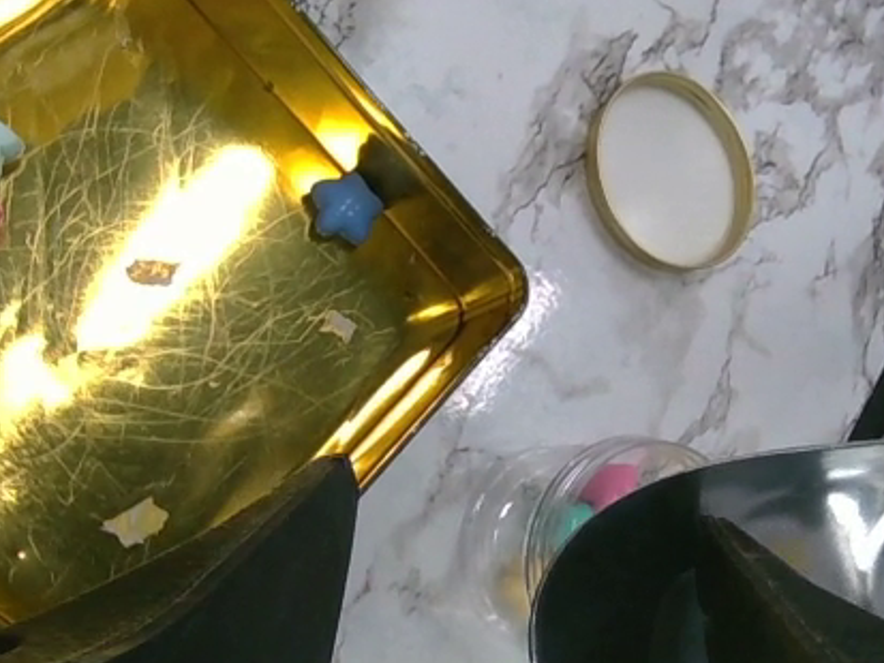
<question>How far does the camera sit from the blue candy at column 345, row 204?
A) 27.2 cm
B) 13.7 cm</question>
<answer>A)</answer>
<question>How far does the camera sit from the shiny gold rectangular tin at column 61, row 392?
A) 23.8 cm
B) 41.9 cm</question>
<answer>A)</answer>
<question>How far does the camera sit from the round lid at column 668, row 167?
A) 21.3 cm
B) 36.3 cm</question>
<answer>B)</answer>
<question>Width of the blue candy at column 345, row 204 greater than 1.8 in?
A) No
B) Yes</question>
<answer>A)</answer>
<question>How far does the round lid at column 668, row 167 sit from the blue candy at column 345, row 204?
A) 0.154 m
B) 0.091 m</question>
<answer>A)</answer>
